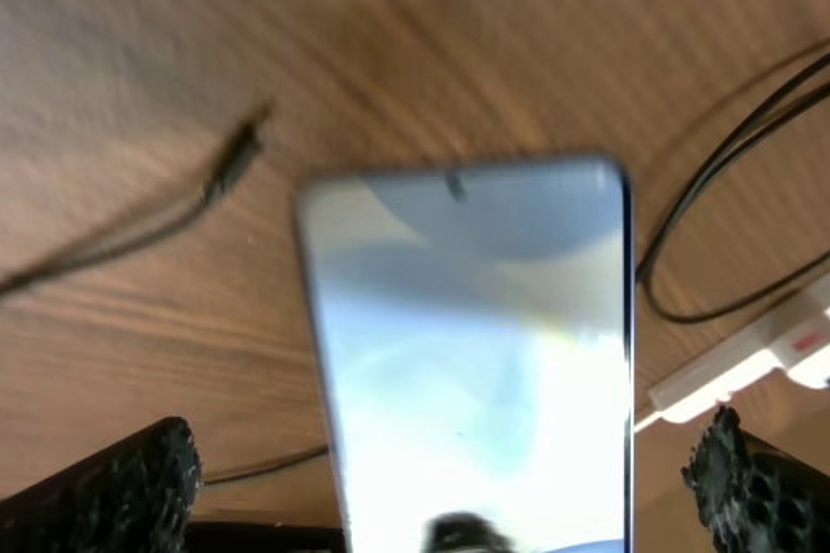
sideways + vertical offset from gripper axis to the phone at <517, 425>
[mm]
right: 17, then down: 26

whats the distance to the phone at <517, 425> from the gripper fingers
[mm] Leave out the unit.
45

